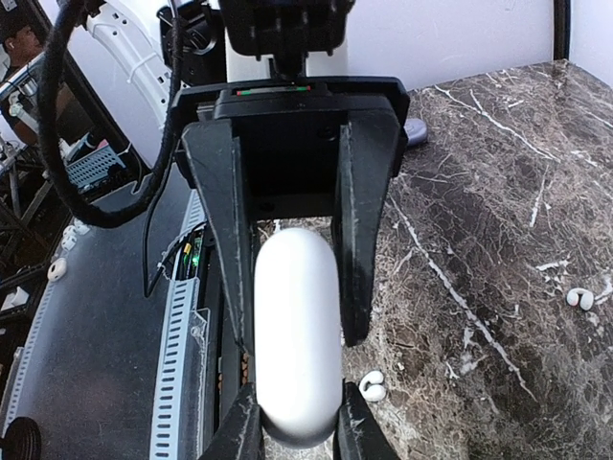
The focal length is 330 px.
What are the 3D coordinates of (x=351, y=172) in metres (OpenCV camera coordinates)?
(0.018, -0.019, 0.105)

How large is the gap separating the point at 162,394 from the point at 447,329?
30.4 cm

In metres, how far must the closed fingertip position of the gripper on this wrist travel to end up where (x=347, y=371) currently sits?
0.202

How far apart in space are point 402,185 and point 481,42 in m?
0.428

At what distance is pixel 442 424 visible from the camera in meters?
0.216

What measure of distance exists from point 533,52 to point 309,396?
82.8 centimetres

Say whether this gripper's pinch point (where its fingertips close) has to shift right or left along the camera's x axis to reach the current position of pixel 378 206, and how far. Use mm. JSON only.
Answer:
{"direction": "right", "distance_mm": 26}

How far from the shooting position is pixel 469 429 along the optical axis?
20.4 cm

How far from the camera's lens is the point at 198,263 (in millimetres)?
432

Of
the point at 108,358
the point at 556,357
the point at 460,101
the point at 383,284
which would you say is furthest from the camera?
the point at 460,101

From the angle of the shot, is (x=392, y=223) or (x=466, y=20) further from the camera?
(x=466, y=20)

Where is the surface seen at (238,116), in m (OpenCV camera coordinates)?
(-0.021, -0.041, 0.113)

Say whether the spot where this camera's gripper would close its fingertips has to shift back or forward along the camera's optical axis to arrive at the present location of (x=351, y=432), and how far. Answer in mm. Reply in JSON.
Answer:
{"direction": "back", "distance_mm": 27}

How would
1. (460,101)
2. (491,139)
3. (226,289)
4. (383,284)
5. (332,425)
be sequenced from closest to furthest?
(332,425)
(226,289)
(383,284)
(491,139)
(460,101)

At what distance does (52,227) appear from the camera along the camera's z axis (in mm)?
2553

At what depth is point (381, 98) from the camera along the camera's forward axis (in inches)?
4.62

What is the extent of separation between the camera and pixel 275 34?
0.083 meters

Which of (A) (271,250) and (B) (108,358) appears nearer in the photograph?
(A) (271,250)

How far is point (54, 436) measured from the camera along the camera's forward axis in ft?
1.001

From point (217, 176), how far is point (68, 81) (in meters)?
0.650

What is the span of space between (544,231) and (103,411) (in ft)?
1.818

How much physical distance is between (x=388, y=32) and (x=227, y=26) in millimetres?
567

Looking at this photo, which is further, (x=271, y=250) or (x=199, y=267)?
(x=199, y=267)

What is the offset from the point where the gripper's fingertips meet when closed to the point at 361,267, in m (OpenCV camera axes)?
(0.019, -0.041, 0.005)

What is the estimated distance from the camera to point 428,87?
1.787ft

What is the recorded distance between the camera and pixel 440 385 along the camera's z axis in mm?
238

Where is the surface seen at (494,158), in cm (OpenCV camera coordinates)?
(26.4, -9.7, 37.8)
